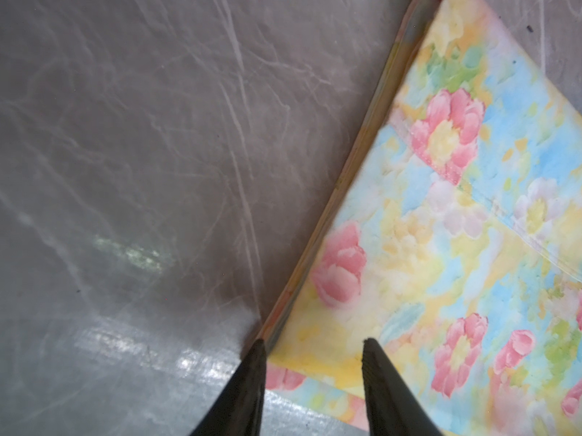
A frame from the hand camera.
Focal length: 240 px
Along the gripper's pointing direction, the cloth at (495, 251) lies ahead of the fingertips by 6 centimeters.
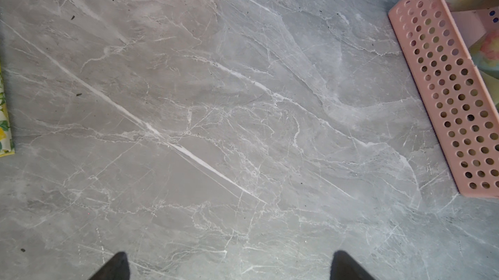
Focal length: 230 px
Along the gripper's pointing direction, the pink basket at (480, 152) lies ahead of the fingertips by 21 centimeters.
